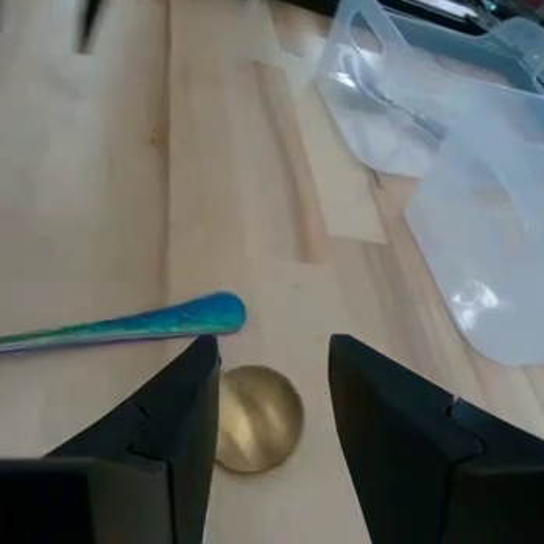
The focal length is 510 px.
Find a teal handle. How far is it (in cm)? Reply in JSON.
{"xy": [214, 312], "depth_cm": 22.9}
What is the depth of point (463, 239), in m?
0.292
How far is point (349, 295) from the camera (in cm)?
26.9
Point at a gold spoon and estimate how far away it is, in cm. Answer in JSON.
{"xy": [259, 435], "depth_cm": 18.8}
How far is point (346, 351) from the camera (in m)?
0.097
